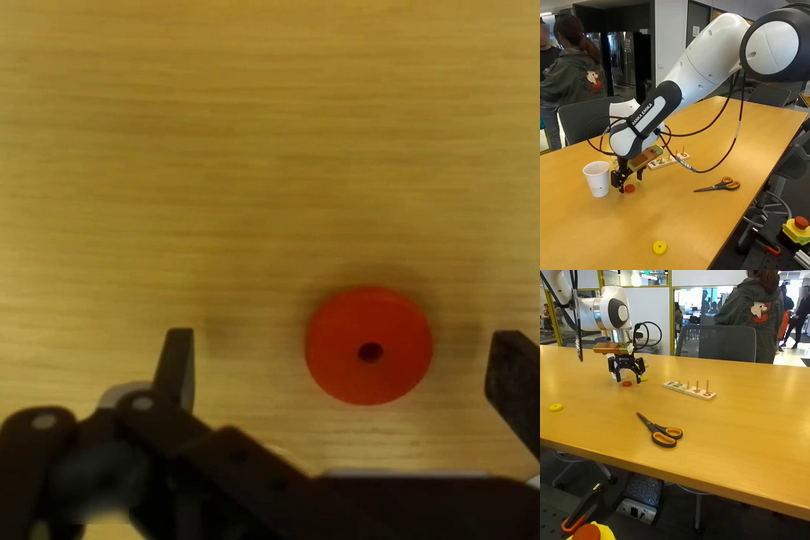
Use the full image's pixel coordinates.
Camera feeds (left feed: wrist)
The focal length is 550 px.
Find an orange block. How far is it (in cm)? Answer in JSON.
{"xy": [368, 329], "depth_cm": 15.9}
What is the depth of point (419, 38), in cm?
13.9
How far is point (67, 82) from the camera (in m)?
0.147
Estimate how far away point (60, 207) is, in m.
0.160
